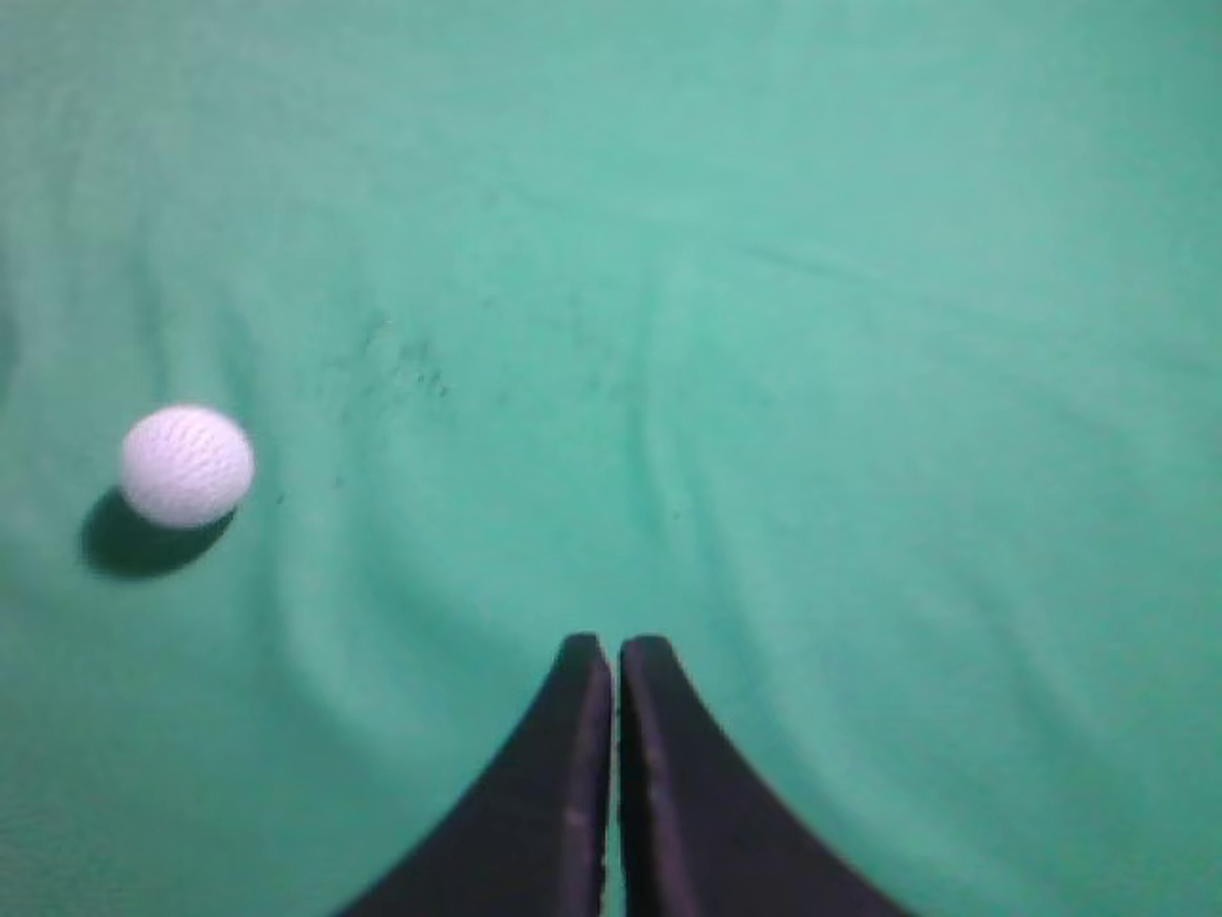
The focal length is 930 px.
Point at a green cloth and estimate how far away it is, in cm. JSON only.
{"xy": [774, 335], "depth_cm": 37.9}
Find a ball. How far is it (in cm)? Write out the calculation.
Location: (188, 459)
Edge pixels: (188, 405), (188, 528)
Size in the image = 528 - 405 = 123 px
True size ≈ 4.0 cm
Depth = focal length × true size / size in the image = 930 × 4.0 / 123 = 30.2 cm
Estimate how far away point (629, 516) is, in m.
0.34
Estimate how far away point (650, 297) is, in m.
0.38
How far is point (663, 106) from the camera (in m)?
0.43
